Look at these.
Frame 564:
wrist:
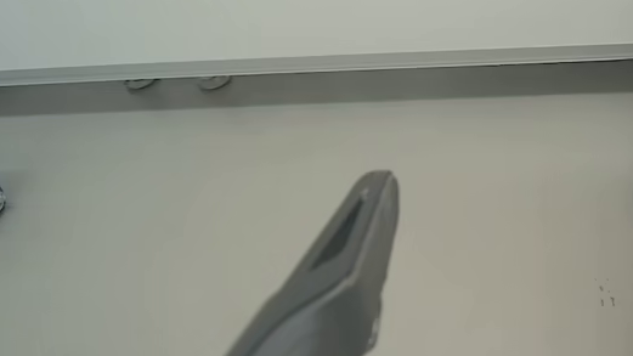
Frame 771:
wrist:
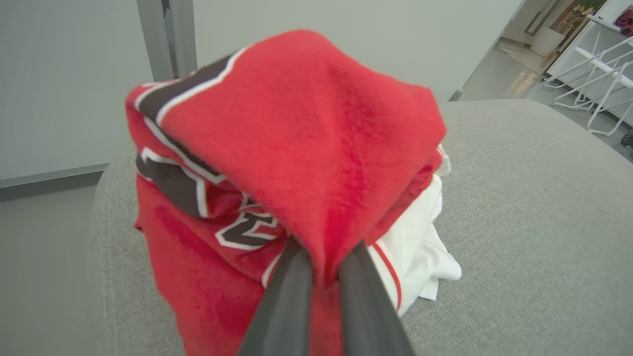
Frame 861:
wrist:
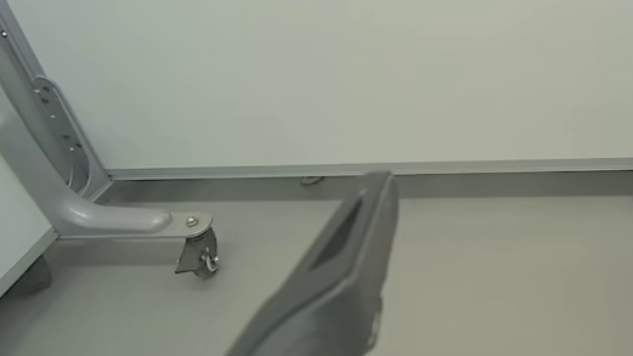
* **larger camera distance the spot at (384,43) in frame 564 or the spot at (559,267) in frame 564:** the spot at (384,43) in frame 564
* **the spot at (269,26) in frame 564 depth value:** 0.632 meters
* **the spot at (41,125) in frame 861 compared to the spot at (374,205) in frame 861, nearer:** the spot at (374,205) in frame 861
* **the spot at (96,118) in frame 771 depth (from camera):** 0.446 meters
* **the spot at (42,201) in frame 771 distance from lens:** 0.491 meters
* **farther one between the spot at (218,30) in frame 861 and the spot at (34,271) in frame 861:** the spot at (34,271) in frame 861
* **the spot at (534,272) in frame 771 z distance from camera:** 0.228 meters
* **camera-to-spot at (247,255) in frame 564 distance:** 0.590 meters
